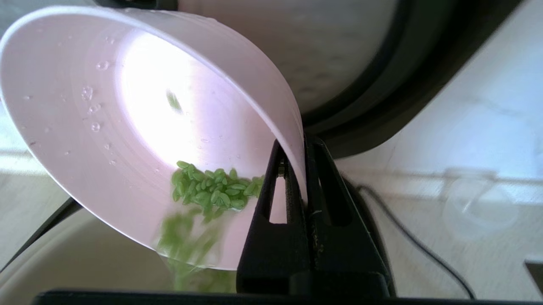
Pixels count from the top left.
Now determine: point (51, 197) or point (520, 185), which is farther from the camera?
point (51, 197)

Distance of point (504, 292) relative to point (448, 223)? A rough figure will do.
approx. 106 millimetres

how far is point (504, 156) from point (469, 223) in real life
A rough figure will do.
approx. 114 millimetres

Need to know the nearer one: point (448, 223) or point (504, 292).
point (504, 292)

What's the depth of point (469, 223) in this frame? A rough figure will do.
approx. 420 millimetres

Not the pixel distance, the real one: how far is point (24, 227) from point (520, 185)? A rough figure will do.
approx. 759 millimetres

